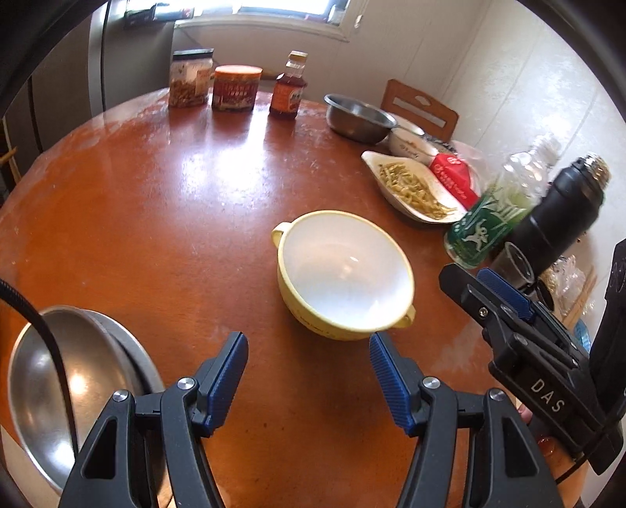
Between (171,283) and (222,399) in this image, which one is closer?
(222,399)

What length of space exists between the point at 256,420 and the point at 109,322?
118 mm

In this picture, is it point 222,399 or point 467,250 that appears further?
point 467,250

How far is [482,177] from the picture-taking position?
310 millimetres

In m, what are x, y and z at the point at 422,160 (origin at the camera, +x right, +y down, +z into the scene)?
(0.210, -0.211, 0.379)

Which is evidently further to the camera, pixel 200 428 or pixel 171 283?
pixel 171 283

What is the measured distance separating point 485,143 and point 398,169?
0.792m

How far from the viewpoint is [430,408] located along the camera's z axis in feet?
0.207

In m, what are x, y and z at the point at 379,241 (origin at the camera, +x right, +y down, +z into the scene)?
(0.062, -0.028, 0.209)

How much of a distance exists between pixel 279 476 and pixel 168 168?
0.350 metres

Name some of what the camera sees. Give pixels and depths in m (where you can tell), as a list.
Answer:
- steel bowl (94,365)
- round wooden table (156,219): 0.208 m
- yellow two-handled bowl (344,274): 0.217 m

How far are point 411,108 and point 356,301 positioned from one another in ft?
3.888

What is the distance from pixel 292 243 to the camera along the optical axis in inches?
7.26

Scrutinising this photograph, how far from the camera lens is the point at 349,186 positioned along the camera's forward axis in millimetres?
324

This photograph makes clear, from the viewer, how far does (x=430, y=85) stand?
912 mm

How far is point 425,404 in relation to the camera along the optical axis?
0.069 metres

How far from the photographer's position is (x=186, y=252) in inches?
7.77

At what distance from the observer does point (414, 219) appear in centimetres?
30.9
